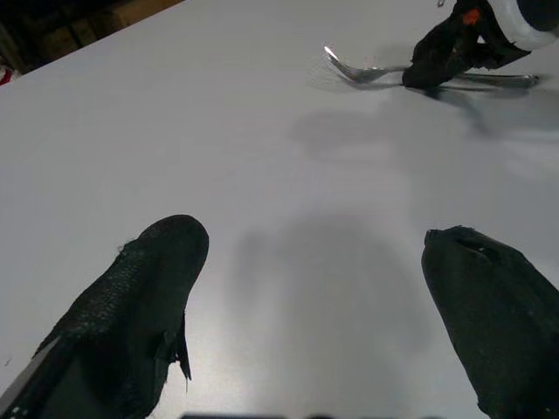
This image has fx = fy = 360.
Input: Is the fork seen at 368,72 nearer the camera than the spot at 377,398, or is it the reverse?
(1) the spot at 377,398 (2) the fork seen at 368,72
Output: 1
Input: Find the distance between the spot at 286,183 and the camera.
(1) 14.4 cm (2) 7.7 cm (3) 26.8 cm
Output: 3
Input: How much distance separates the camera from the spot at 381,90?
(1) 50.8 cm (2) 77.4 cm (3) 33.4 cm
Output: 3
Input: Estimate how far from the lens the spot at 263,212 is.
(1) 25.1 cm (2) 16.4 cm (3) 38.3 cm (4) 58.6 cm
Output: 1
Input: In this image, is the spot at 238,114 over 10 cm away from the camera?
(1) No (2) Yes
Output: 2
